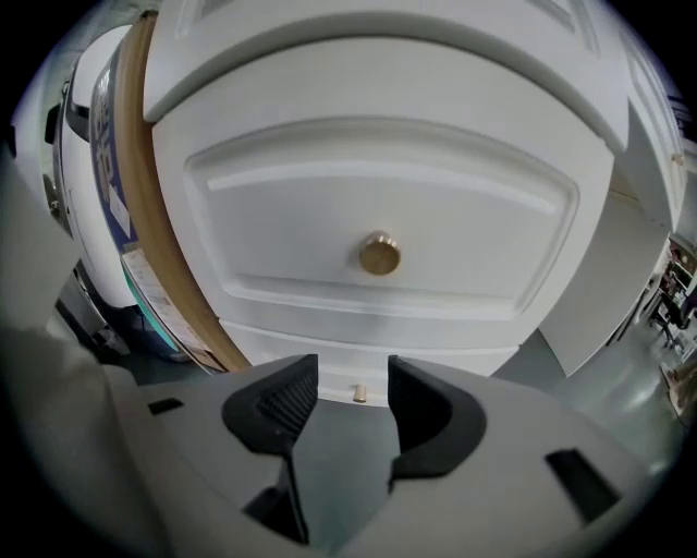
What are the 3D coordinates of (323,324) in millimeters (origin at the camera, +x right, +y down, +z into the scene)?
(-25, 41, 141)

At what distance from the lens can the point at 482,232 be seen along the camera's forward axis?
0.260 ft

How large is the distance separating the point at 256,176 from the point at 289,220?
0.03 metres

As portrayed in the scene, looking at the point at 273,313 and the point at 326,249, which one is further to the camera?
the point at 273,313

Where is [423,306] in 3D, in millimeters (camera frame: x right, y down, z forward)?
(53, 22, 117)

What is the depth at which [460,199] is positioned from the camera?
0.07 meters

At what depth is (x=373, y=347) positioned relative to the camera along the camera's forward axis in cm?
15.2

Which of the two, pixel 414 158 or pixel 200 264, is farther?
pixel 200 264

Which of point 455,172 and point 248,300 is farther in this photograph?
point 248,300

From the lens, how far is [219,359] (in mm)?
207

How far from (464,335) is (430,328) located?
3.7 centimetres

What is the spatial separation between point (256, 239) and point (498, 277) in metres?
0.17

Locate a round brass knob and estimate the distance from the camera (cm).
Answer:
(380, 256), 7.2 cm

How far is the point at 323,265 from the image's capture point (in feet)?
0.35

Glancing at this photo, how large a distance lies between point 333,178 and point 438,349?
167 millimetres

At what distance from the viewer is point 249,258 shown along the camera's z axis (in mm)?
111

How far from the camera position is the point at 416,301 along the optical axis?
11.5 cm

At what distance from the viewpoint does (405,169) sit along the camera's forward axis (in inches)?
2.72

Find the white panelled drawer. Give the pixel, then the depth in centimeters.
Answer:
[457, 219], 7.8 centimeters
